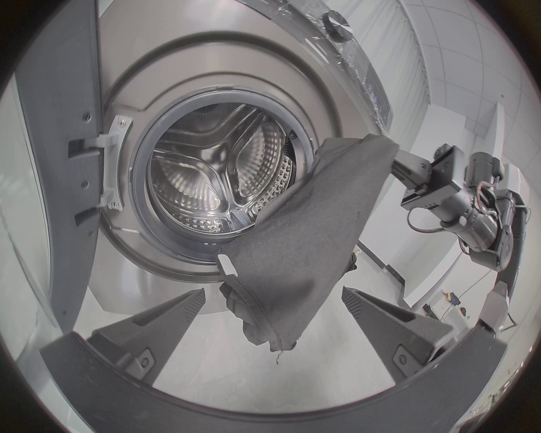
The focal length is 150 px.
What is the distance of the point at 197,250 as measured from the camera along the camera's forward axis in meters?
0.28

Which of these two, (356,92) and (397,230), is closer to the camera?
(356,92)

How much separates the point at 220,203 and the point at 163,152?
0.907ft

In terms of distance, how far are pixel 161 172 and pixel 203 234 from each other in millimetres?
262

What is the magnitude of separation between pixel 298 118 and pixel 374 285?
5.814 feet

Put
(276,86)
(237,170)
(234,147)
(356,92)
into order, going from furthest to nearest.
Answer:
(237,170), (234,147), (356,92), (276,86)

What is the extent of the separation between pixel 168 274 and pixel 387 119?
24.89 inches

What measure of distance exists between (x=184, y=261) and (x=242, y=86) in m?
0.31

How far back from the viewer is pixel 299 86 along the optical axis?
6.76 inches

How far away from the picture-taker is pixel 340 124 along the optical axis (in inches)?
9.17

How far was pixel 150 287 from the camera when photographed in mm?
252

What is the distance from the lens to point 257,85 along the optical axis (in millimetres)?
153

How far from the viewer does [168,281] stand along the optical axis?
0.870 feet

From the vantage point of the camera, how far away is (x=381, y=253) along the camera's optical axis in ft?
6.59

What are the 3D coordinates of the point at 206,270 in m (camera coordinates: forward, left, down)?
(0.300, 0.142, 0.121)

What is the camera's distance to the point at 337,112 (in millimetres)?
214

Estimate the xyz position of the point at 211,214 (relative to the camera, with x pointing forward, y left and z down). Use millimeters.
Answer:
(534, 223, -6)

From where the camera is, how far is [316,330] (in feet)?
1.89

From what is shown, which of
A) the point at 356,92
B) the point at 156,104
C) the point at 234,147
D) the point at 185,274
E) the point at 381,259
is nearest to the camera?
the point at 156,104

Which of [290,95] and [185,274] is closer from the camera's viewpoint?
[290,95]

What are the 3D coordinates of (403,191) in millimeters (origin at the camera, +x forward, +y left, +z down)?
(1678, -1976, -369)

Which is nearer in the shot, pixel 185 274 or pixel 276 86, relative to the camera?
pixel 276 86

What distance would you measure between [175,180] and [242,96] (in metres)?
0.37
